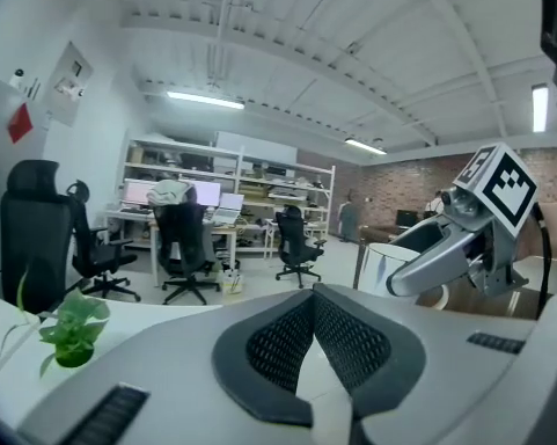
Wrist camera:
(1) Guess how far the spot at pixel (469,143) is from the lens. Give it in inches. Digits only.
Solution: 73.1
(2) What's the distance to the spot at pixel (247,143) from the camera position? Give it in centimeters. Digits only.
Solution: 498.9
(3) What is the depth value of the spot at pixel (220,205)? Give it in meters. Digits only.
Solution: 2.515
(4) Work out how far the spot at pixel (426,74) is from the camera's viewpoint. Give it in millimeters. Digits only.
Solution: 1176
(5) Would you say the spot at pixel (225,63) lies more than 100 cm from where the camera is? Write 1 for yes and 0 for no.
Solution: 1
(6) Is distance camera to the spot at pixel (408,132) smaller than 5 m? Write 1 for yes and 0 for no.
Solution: 1
